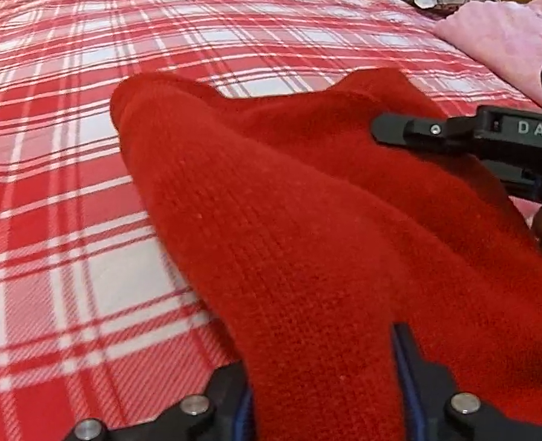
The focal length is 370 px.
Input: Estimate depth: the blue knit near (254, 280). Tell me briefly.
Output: I don't see a blue knit.
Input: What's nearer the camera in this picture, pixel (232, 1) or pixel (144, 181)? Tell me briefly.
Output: The closer one is pixel (144, 181).
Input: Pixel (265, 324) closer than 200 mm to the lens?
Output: Yes.
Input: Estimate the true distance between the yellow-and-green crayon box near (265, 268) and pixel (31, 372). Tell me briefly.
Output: I can't see the yellow-and-green crayon box here.
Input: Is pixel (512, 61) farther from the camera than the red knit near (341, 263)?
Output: Yes.
